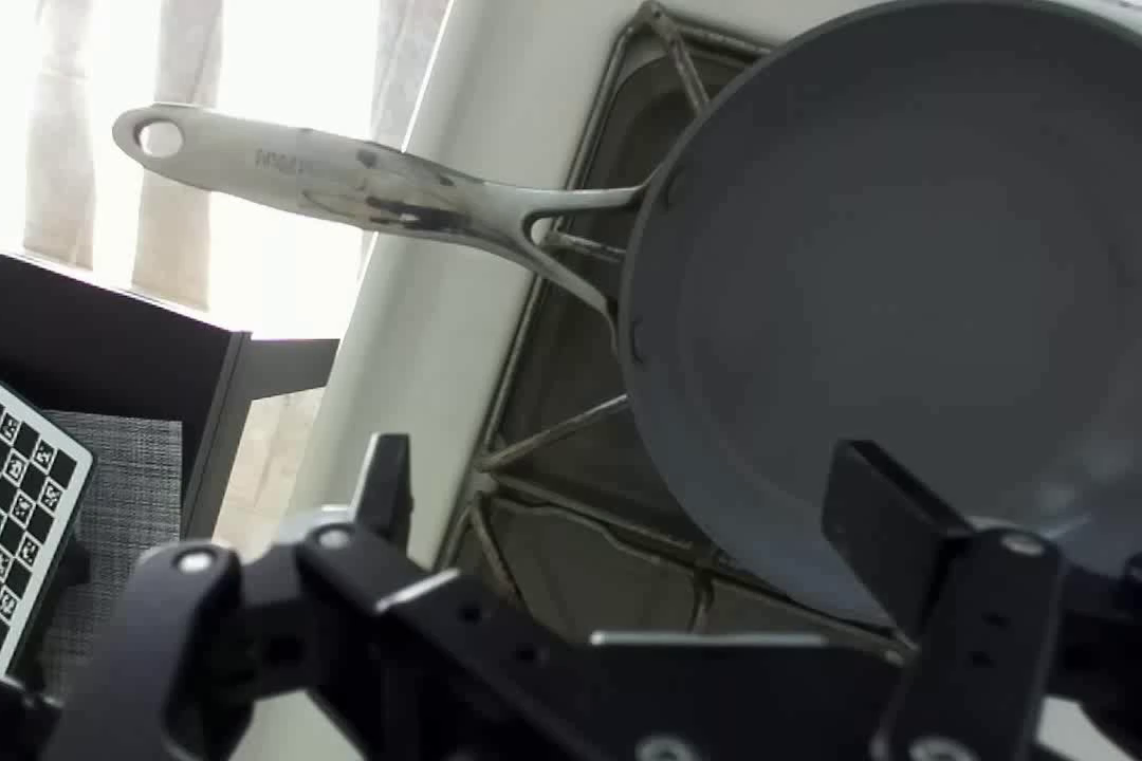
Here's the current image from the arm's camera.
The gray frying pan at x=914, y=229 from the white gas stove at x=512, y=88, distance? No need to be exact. 167 mm
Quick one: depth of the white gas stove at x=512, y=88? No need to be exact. 332 mm
